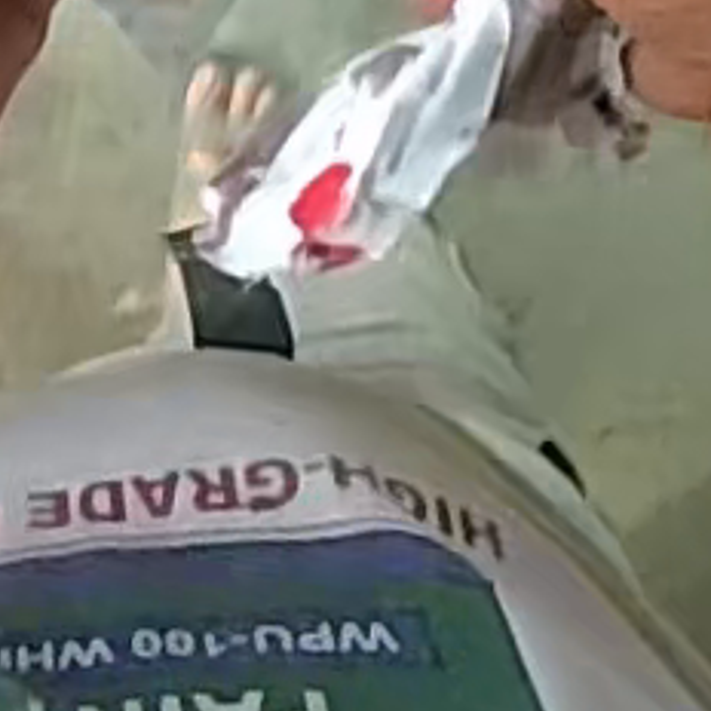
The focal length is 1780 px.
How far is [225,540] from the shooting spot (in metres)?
0.394

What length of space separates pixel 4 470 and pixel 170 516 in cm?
4.9

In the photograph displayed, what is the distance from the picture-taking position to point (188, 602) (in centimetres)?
37.7

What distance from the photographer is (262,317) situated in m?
0.559

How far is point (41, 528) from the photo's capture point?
1.305 feet

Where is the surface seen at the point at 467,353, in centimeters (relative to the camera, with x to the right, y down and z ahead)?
(4.5, -0.1, 73.6)

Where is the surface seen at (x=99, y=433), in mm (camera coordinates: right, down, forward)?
(-63, 19, 437)

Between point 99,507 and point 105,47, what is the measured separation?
3.306 feet

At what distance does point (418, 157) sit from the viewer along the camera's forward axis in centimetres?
41.7

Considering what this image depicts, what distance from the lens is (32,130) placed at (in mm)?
1365

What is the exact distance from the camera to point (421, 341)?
28.19 inches

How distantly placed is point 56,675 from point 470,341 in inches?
16.31

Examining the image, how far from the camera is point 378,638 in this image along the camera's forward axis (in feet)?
1.200

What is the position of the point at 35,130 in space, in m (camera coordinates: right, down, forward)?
(-0.249, -0.175, 1.367)

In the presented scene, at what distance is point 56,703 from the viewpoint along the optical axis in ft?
1.139

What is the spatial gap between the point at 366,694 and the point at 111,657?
0.052m

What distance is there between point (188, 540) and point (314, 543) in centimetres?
2.8

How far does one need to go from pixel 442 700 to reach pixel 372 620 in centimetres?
2.8
